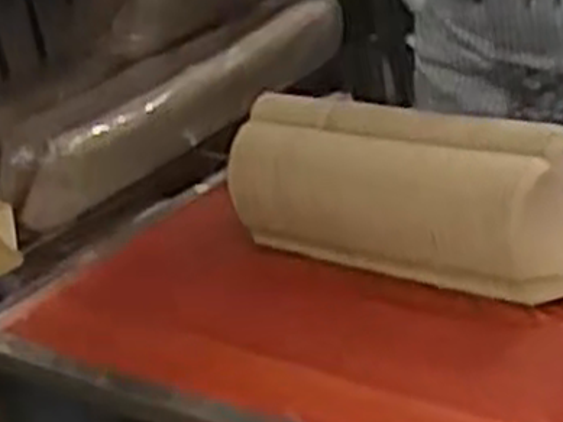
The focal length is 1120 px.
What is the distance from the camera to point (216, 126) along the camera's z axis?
2.06m

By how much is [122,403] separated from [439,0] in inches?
29.76

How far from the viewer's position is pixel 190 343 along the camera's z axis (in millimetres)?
1030

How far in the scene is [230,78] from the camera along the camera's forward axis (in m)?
2.08

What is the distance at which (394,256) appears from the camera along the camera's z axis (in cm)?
102.6

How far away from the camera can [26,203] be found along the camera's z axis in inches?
73.34

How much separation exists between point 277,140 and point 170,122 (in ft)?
3.04

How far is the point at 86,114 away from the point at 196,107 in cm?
28.4

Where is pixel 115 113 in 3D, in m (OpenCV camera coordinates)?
(-0.258, -0.154, 1.797)

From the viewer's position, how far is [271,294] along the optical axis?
1098 millimetres

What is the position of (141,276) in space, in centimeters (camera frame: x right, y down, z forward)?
(-14.0, 6.7, 116.0)

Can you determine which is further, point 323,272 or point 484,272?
point 323,272

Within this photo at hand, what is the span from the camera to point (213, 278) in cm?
114.0

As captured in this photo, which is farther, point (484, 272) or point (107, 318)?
point (107, 318)

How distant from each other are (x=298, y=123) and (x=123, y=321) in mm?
254

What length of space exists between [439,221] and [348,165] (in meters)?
0.12

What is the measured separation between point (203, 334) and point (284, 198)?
182 millimetres

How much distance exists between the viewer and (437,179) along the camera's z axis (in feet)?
3.17

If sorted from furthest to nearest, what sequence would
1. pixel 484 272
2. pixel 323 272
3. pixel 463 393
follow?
pixel 323 272
pixel 484 272
pixel 463 393

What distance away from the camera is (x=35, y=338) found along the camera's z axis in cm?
107.4

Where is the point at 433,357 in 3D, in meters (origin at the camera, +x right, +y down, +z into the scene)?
(0.121, 0.117, 0.884)

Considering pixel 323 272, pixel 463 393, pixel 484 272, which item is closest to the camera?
pixel 463 393
